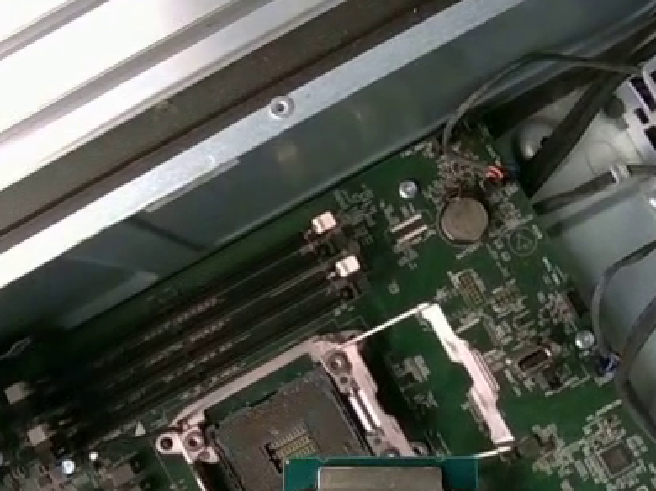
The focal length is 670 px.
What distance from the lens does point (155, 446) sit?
0.942 ft

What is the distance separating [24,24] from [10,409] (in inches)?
7.31

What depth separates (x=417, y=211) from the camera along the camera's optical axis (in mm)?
294

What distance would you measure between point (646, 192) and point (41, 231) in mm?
264

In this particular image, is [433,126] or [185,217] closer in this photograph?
[185,217]

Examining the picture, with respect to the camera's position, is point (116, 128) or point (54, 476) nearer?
point (116, 128)

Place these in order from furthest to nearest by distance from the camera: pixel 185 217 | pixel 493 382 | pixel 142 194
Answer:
pixel 493 382
pixel 185 217
pixel 142 194

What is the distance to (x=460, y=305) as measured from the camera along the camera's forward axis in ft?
0.951

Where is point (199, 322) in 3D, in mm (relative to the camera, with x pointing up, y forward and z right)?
(-34, 290, -56)

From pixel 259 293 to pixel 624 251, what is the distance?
0.550 ft

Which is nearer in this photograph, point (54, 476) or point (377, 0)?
point (377, 0)

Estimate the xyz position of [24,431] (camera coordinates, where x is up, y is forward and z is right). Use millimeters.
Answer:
(-82, 288, -134)

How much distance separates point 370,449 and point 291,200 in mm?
112

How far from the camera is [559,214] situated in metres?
0.308

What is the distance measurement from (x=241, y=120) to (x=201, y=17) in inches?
8.04

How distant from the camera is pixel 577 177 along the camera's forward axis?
1.022ft

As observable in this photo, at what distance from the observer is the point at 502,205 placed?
294 mm

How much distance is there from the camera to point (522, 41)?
231mm

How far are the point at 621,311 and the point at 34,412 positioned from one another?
10.27 inches

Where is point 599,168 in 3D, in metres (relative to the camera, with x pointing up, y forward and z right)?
(0.036, 0.311, 0.127)

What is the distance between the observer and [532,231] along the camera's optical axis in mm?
292

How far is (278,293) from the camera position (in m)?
0.290

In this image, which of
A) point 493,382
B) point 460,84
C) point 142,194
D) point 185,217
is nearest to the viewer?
point 142,194
